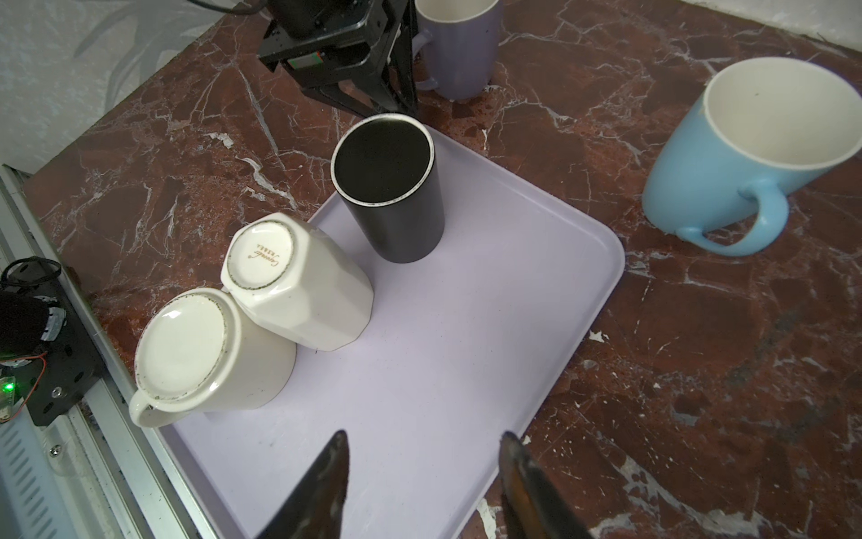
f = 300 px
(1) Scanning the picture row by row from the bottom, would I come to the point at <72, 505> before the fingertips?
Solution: yes
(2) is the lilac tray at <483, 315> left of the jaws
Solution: no
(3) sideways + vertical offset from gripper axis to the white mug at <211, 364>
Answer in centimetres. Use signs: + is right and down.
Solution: -14.4, 5.6
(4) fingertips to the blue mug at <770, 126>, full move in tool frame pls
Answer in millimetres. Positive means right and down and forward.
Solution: 249, -78, 177
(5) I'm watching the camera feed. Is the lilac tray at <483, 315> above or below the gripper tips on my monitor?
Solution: above
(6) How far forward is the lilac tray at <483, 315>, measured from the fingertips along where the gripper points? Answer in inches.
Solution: 6.5
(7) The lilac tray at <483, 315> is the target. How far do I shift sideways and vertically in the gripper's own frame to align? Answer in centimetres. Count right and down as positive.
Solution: 5.4, 6.6
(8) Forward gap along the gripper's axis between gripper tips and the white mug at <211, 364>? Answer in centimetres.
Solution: 9.4
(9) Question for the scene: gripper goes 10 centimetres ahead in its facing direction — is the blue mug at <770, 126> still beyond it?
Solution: yes
